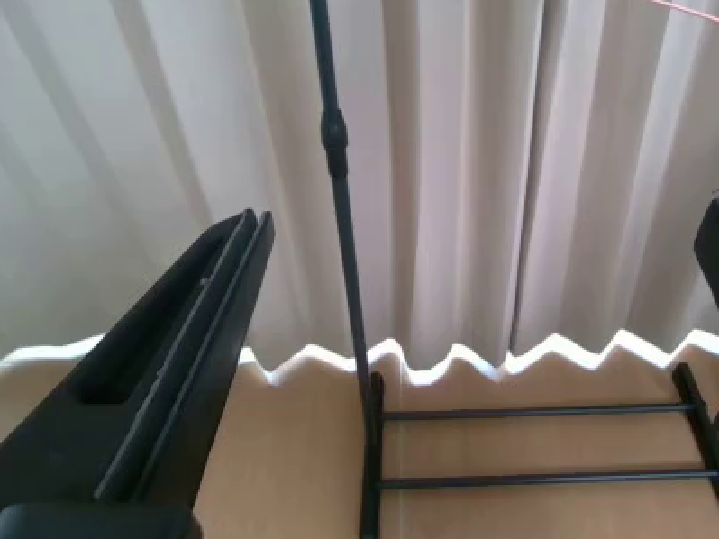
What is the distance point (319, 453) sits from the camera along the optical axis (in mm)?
1366

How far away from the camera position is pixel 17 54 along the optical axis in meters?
0.996

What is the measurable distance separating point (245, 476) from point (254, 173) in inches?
26.42

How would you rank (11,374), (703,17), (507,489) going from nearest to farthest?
(703,17) → (507,489) → (11,374)

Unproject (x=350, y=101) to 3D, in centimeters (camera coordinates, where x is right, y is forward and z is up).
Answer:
(-1.1, 97.8, 27.7)

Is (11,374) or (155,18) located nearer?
(155,18)

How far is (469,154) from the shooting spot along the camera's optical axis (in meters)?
1.067

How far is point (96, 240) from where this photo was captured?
1291 millimetres

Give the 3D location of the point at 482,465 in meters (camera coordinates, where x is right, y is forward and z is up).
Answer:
(0.271, 1.289, -0.429)

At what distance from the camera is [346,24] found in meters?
0.889

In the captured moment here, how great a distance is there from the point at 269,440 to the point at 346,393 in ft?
0.676

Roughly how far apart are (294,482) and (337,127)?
86.1cm

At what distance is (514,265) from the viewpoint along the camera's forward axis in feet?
3.895

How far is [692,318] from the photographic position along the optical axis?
130.4 cm

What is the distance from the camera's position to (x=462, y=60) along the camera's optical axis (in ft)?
3.084

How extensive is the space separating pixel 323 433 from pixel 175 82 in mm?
823

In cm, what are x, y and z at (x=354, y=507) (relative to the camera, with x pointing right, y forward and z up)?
(-0.6, 126.4, -49.4)

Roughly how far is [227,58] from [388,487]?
0.898m

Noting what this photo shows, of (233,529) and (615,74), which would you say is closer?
(615,74)

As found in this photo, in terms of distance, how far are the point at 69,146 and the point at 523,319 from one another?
37.74 inches

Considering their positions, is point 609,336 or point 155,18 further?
point 609,336

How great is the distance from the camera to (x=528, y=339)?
4.537ft

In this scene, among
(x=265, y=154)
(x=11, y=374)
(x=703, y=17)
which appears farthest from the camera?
(x=11, y=374)
